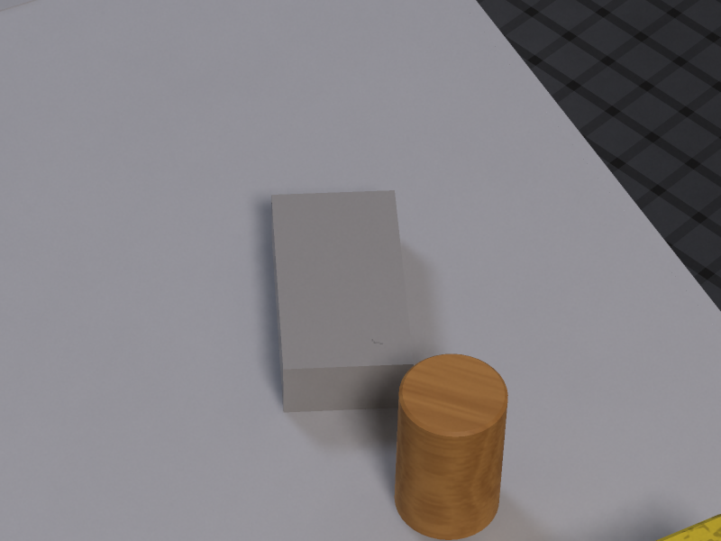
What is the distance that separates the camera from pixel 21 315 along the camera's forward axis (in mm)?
688

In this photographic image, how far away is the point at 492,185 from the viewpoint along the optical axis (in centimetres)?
72.1

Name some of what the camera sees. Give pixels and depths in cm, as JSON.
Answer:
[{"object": "block", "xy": [340, 300], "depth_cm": 67.2}]

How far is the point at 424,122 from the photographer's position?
736 mm

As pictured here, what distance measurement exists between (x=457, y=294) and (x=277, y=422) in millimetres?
60

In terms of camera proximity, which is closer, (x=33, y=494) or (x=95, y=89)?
(x=33, y=494)

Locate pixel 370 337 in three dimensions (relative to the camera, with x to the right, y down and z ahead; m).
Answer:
(0.002, 0.016, 0.664)

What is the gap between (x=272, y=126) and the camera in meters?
0.734

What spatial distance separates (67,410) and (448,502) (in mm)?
97

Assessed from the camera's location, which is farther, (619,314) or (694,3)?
(694,3)

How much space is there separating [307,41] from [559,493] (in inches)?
6.45

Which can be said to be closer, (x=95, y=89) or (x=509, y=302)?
(x=509, y=302)

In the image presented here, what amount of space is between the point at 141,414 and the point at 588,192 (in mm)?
132

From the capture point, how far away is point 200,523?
0.646 meters

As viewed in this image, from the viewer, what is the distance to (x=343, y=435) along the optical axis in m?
0.664

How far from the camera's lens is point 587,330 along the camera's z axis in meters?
0.688

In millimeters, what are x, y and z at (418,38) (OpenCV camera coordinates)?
(15, -62, 758)

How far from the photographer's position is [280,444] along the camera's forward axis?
0.662 m
